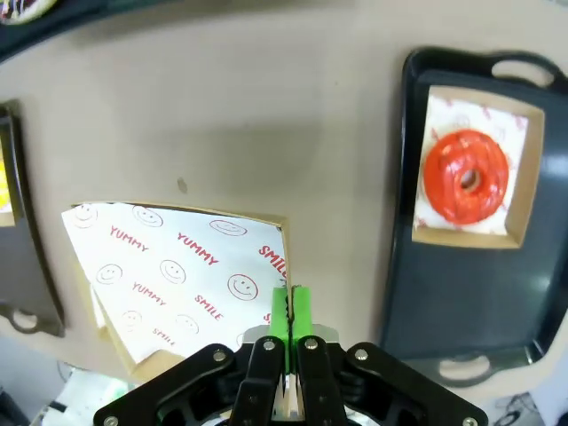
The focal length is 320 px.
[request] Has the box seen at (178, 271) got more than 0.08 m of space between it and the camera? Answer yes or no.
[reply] Yes
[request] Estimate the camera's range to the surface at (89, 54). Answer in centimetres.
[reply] Maybe 29.6 cm.
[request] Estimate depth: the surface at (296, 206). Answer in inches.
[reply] About 13.2 in.
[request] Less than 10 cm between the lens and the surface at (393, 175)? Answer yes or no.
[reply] No
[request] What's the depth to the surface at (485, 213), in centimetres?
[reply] Looks like 27.3 cm.
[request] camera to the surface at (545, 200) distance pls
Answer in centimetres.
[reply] The surface at (545, 200) sits about 29.2 cm away.
